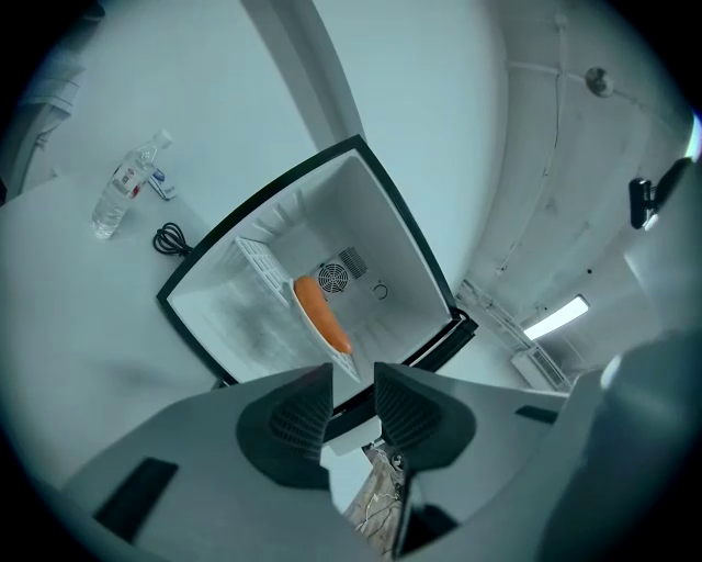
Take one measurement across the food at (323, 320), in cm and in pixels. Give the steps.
Actual span ≈ 15.6 cm
Opposite edges: (300, 278), (342, 353)
Apparent span = √((342 − 300)² + (353 − 278)²) = 86 px
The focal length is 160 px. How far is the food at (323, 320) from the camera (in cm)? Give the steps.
Distance from the camera = focal length × actual span / apparent span = 160 × 15.6 / 86 = 29.0 cm
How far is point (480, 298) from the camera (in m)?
2.648
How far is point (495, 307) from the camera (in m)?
2.434
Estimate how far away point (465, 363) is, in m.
2.609
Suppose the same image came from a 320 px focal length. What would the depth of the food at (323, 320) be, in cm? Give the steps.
Distance from the camera = focal length × actual span / apparent span = 320 × 15.6 / 86 = 58.0 cm
